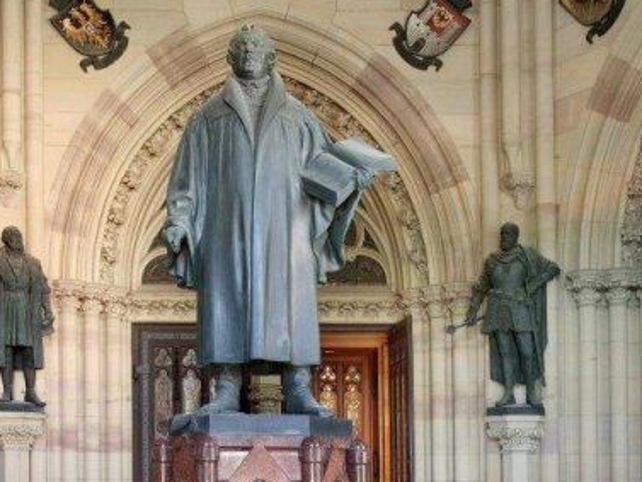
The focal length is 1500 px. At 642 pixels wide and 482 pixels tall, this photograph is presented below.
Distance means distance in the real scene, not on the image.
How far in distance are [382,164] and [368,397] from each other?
9193 mm

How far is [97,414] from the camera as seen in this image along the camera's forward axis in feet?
40.5

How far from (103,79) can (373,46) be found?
2262 millimetres

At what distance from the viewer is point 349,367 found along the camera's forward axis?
14.8 metres

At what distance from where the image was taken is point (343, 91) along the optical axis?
1271cm

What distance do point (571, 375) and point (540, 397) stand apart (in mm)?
292

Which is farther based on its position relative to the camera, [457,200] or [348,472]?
[457,200]

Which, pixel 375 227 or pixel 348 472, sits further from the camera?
pixel 375 227

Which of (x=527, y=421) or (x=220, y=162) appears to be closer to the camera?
(x=220, y=162)

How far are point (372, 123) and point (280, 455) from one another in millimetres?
7502

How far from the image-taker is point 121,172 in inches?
493

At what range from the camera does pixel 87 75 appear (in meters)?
12.2

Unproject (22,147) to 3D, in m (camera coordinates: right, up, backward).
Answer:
(-2.38, 0.75, -11.89)

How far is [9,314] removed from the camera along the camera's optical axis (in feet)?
37.0

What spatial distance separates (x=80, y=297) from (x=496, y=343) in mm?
3391

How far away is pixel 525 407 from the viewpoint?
38.2 feet

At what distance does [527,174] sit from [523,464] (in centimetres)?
226

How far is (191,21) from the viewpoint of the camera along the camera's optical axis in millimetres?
12431

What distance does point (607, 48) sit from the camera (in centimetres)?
1158

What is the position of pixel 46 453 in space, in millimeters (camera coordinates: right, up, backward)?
(-2167, -1682, -11827)

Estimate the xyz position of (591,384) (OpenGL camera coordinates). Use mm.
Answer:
(2073, -1095, -11586)
